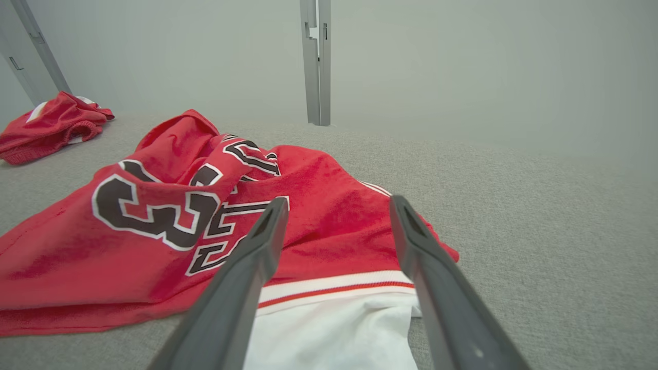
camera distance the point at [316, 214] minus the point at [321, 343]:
0.05 metres
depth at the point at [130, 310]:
0.17 metres
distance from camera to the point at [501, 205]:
0.27 metres
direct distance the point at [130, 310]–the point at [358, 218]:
0.17 metres
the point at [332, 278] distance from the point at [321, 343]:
0.04 metres
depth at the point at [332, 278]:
0.18 metres
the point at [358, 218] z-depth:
0.20 metres
